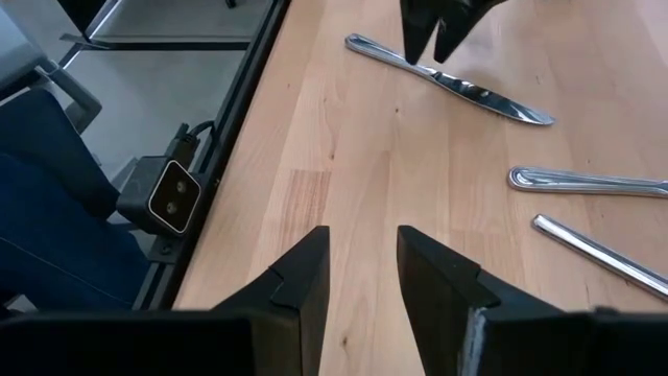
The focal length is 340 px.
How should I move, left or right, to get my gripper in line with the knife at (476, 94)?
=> right
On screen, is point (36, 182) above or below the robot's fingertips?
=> above
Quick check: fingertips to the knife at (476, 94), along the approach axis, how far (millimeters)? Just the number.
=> 217
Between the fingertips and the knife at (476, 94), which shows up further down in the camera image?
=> the fingertips
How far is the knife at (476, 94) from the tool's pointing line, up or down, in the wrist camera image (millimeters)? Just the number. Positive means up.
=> +26
